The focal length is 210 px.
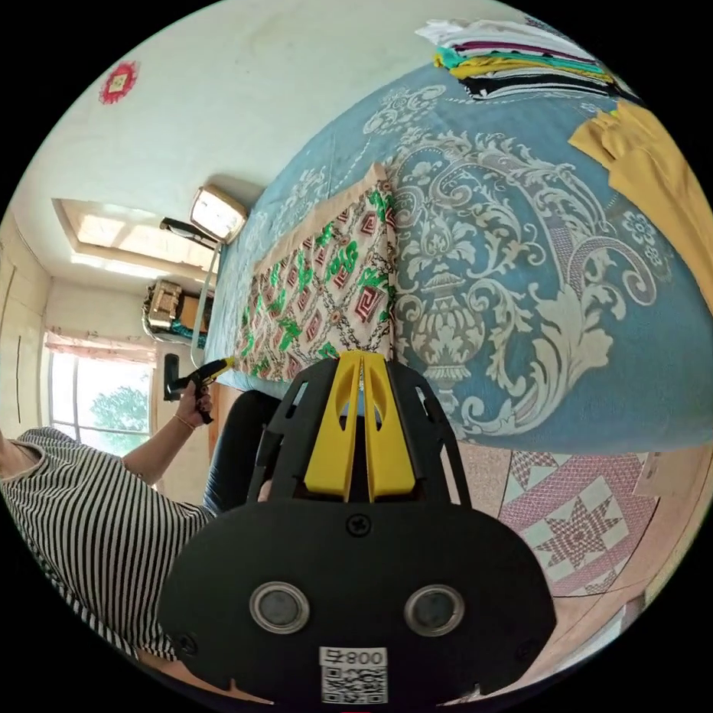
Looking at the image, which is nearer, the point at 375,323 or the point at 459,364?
the point at 459,364

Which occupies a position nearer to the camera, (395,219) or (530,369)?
(530,369)

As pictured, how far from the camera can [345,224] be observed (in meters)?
0.414

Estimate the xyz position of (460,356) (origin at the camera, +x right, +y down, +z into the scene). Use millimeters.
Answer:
(118, 0, 226)

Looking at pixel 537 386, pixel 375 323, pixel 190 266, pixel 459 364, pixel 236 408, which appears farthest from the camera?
pixel 190 266

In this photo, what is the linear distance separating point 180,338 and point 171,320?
1.339 feet

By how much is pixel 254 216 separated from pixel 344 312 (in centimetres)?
134.7

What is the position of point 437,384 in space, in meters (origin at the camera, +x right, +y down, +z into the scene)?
(0.095, 0.032, 0.239)

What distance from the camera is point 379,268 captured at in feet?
1.037

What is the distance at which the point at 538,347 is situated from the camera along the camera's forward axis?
16.7cm

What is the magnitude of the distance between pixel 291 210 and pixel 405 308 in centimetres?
73.2

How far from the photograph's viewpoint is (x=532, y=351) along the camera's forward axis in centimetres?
17.0

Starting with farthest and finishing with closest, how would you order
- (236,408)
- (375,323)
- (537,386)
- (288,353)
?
(236,408)
(288,353)
(375,323)
(537,386)

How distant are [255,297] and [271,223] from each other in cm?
43.9

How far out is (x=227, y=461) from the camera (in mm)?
520

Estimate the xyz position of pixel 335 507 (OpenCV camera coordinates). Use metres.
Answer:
(-0.006, 0.040, 0.048)

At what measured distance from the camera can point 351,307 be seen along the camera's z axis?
35.3 cm

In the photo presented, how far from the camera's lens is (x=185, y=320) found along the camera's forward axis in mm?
2761

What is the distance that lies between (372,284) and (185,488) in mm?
5261

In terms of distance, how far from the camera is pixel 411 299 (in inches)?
11.27

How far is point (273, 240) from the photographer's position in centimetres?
77.9

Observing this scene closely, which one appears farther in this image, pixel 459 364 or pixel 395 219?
pixel 395 219

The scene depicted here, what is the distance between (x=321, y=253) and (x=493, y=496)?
3.482 ft
